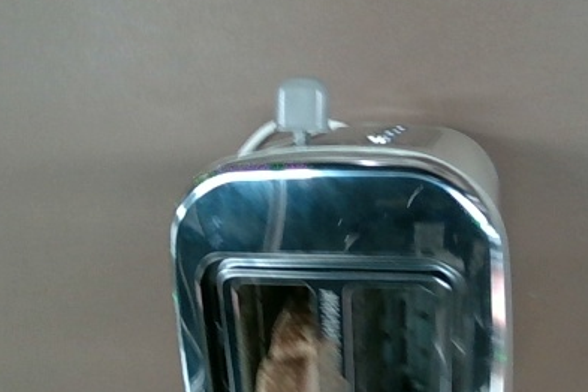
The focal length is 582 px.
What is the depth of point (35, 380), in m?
0.53
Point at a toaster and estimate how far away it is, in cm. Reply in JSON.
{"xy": [467, 213], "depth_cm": 22.9}
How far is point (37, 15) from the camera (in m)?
0.43
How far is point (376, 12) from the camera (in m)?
0.38
